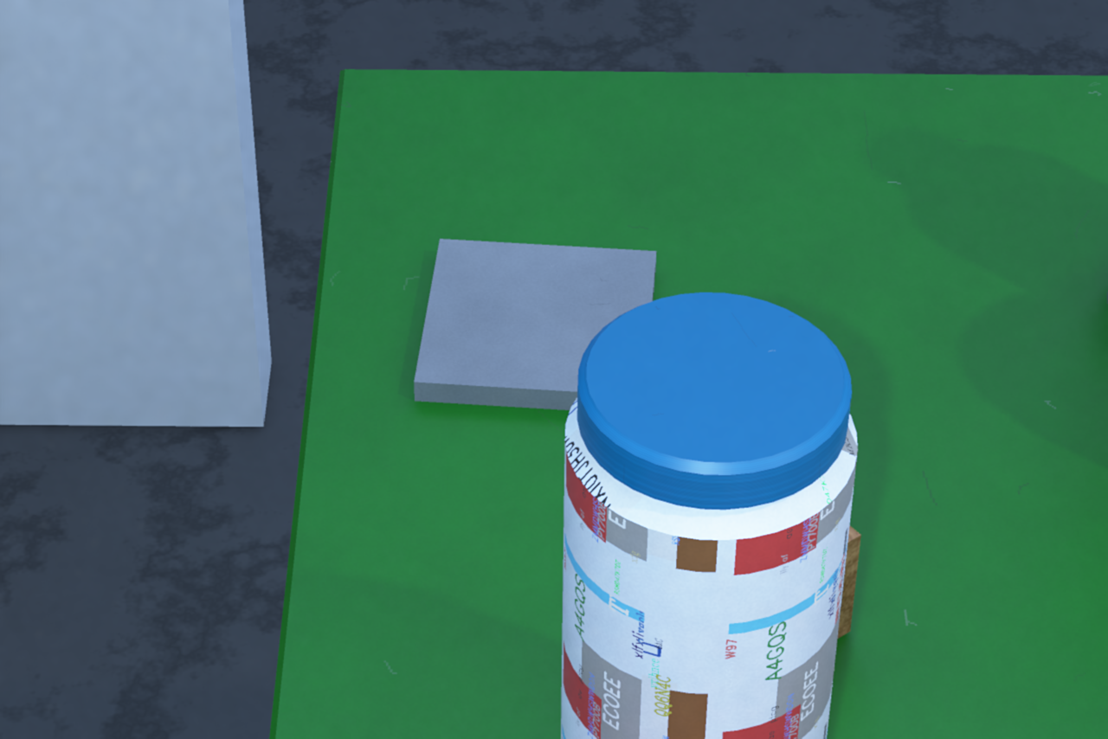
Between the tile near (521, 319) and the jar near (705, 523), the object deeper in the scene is the tile.
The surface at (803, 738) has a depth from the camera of 0.71 m.
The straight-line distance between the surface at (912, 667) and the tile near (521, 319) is 0.18 m.
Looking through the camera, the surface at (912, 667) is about 0.80 m away.
